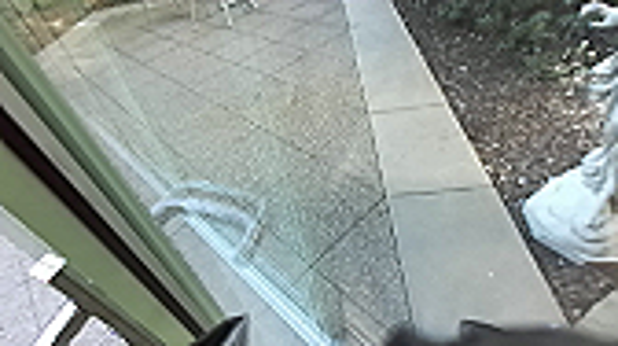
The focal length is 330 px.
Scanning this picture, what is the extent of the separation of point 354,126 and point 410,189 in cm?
47.3

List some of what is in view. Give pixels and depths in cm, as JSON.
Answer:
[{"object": "planting bed", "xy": [480, 119], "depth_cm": 168.0}, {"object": "white statue", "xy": [579, 215], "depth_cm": 103.6}]

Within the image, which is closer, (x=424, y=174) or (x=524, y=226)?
(x=524, y=226)

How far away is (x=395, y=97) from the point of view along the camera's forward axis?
1877 mm

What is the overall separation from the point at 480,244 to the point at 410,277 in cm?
28.9

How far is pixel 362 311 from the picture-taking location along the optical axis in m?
1.124

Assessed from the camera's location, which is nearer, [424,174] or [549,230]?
[549,230]

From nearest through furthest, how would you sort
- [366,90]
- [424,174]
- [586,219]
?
[586,219], [424,174], [366,90]

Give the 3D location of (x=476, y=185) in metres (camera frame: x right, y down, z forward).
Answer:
(0.706, 0.055, 1.394)

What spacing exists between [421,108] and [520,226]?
31.18 inches

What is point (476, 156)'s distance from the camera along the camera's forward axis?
150.4 centimetres

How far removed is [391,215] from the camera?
1346 millimetres

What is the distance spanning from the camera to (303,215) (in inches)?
52.36

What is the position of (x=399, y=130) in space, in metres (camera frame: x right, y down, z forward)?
(0.458, -0.213, 1.675)

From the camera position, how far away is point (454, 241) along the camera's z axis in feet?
4.024

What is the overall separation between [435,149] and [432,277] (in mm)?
657

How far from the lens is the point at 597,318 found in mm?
1010

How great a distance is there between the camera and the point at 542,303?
1.040 meters
